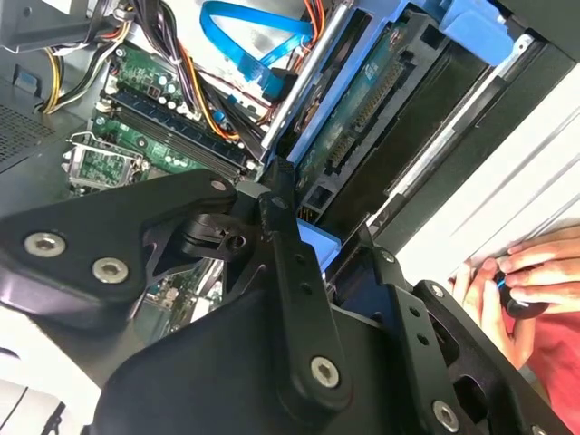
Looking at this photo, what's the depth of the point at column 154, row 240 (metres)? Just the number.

0.094

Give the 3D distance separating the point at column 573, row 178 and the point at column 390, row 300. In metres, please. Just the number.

0.394

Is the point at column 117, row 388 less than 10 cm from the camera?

Yes.

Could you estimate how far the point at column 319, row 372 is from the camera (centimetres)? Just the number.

6.5

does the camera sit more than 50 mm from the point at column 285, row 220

Yes.

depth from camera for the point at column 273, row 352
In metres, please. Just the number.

0.070

